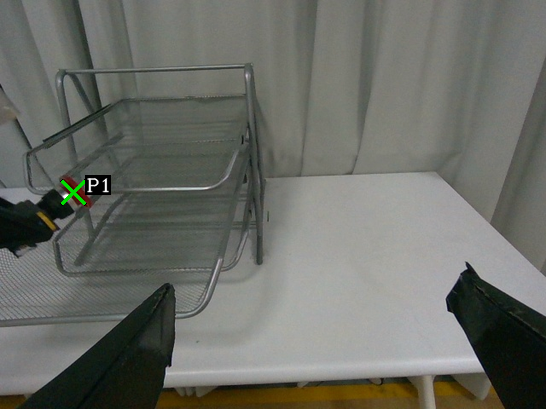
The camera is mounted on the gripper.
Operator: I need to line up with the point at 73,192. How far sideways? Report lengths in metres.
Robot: left 0.21 metres
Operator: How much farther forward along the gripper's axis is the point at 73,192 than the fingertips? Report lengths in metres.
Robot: 0.23 metres
